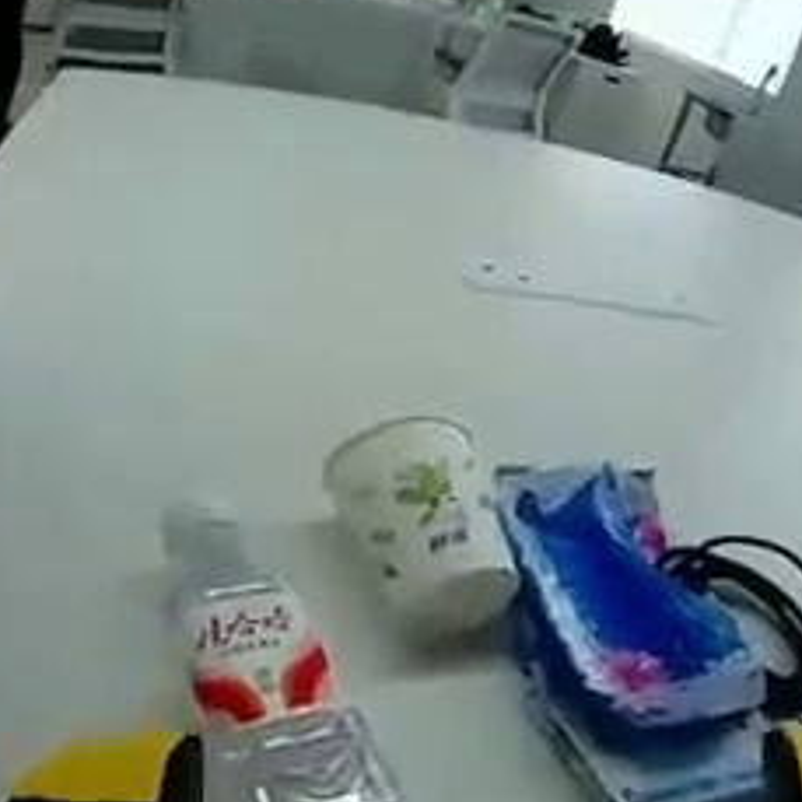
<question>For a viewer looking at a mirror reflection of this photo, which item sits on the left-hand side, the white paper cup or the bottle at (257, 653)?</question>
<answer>the white paper cup</answer>
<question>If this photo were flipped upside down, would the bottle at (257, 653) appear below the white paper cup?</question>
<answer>no</answer>
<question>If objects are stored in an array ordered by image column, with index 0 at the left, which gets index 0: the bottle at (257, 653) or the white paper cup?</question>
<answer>the bottle</answer>
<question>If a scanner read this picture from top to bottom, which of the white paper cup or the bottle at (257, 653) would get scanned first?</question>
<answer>the white paper cup</answer>
